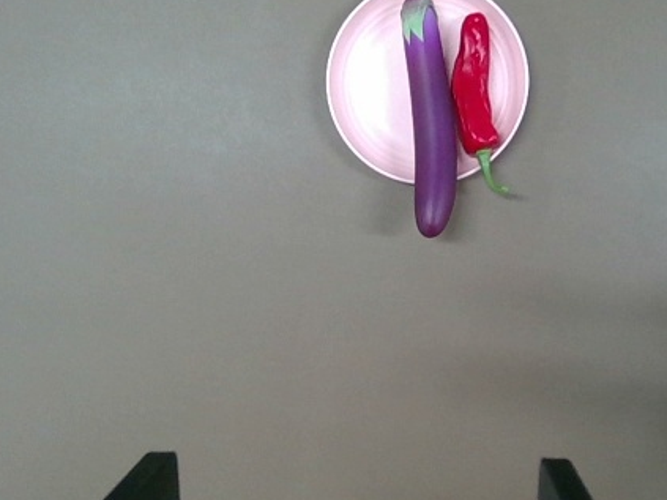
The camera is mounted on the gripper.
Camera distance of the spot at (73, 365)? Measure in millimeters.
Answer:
691 mm
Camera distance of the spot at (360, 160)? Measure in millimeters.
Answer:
636 mm
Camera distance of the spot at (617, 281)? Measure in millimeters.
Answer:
615 mm
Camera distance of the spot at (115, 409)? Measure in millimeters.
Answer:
690 mm
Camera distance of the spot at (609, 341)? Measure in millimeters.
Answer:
621 mm
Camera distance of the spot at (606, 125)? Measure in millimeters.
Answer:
603 mm
